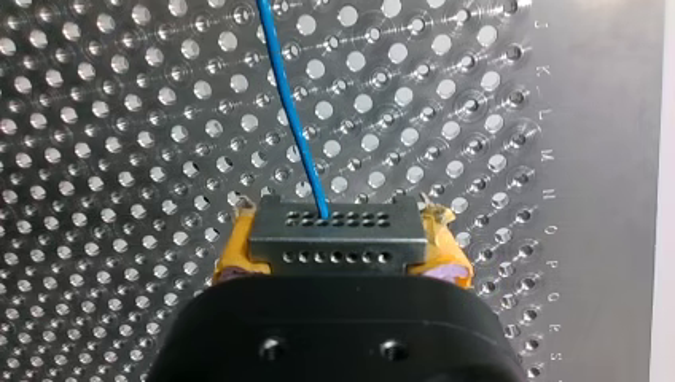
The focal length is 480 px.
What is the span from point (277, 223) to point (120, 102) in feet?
0.578

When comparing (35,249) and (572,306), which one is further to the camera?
(35,249)

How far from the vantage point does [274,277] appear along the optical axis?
0.284ft

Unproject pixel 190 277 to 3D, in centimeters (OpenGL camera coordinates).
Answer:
(-8.9, -4.9, -29.3)

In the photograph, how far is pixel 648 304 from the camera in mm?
255

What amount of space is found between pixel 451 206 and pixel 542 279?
0.065 meters

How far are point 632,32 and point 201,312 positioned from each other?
0.219m

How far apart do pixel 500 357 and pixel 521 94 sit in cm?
17.9

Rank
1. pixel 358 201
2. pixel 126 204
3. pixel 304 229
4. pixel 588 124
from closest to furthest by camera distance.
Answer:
pixel 304 229 < pixel 588 124 < pixel 358 201 < pixel 126 204

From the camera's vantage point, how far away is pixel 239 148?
0.257 metres

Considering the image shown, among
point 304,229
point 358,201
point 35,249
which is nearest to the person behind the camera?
point 304,229

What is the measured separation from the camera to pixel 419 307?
0.079 m

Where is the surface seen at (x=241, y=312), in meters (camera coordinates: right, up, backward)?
(-0.016, -0.019, -0.078)

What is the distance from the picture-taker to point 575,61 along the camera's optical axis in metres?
0.216

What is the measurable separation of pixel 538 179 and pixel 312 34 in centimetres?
13.2

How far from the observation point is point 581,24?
21.0 centimetres

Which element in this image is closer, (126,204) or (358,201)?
(358,201)

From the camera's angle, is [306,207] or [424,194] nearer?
[306,207]

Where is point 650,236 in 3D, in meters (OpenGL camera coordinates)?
(0.159, -0.020, -0.241)

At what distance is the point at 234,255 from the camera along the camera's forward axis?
0.122m

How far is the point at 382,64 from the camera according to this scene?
0.229 meters

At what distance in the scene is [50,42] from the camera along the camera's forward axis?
0.250 meters

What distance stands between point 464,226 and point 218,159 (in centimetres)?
13.7
